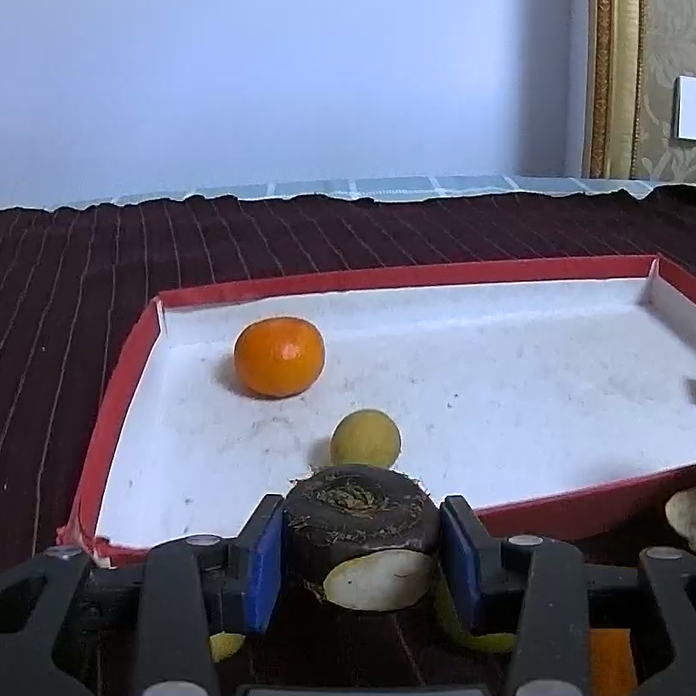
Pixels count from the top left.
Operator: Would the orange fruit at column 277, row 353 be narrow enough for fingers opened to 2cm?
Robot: no
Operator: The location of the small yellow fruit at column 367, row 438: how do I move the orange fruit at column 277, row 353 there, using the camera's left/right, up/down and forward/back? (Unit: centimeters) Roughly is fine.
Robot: 4cm to the right / 3cm down / 5cm back
